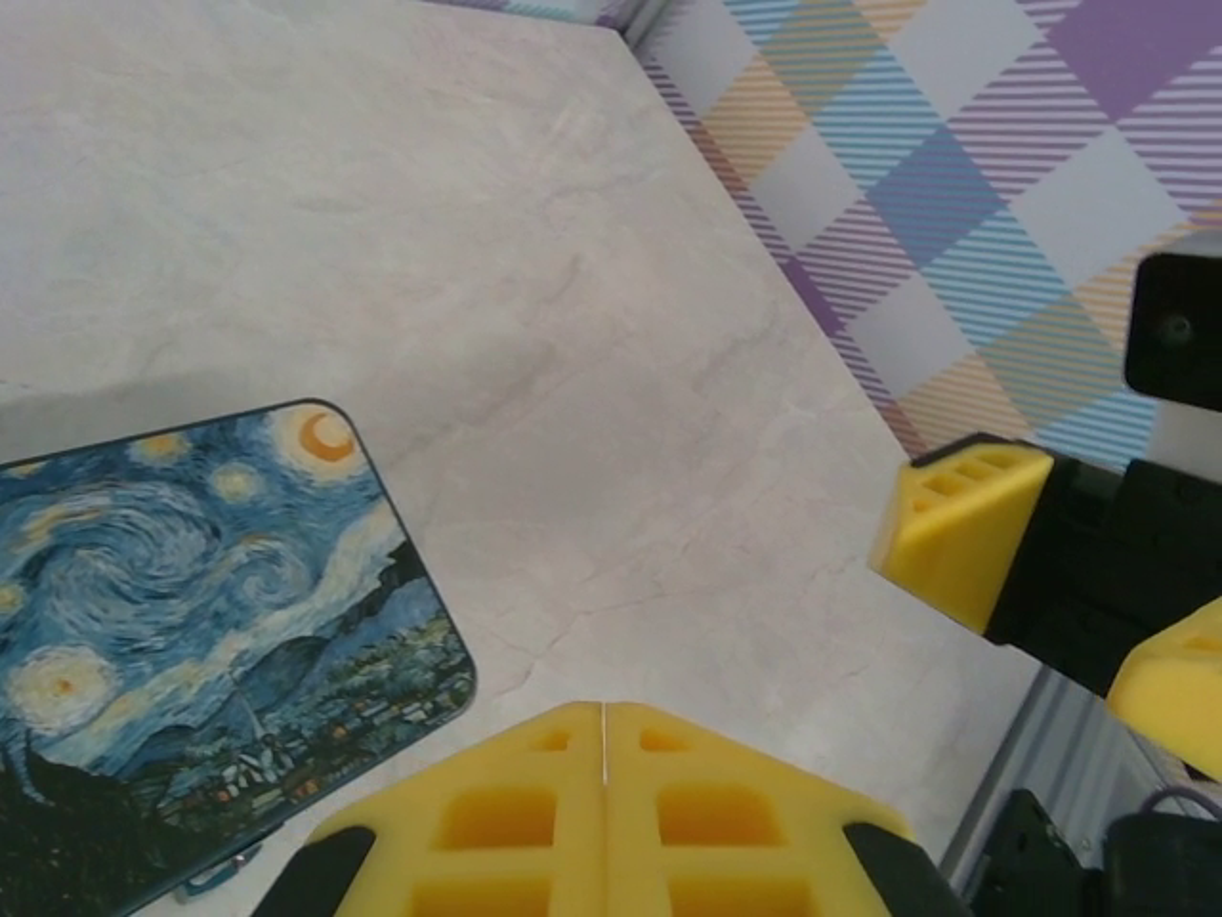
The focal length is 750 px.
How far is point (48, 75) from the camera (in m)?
0.366
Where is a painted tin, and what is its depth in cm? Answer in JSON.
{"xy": [193, 633], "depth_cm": 22.2}
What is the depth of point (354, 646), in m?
0.247
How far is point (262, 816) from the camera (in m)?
0.211
